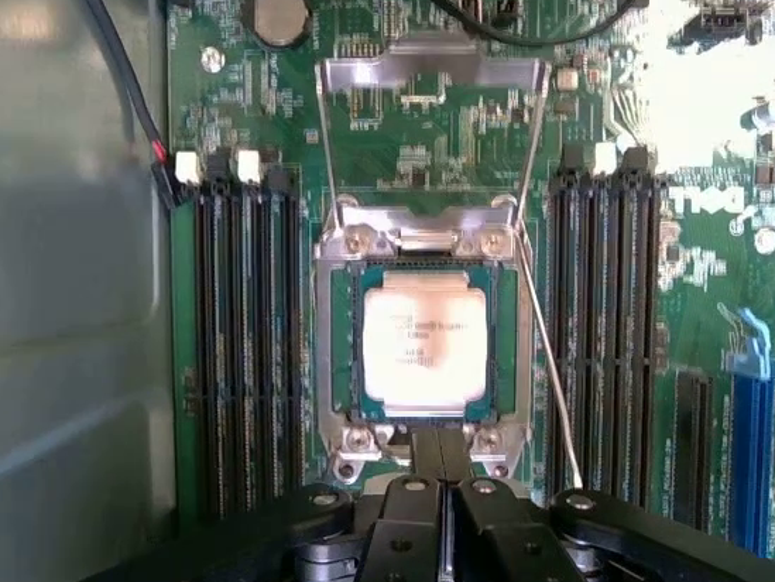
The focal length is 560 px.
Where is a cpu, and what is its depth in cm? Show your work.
Location: (425, 348)
Opposite edges: (424, 271), (424, 414)
Apparent span = 414 - 271 = 143 px
Real span ≈ 5.0 cm
Depth = focal length * real span / apparent span = 560 * 5.0 / 143 = 19.6 cm
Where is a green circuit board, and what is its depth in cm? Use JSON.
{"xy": [247, 88], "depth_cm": 19.7}
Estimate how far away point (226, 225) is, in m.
0.20
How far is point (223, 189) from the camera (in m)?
0.18
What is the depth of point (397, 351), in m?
0.19
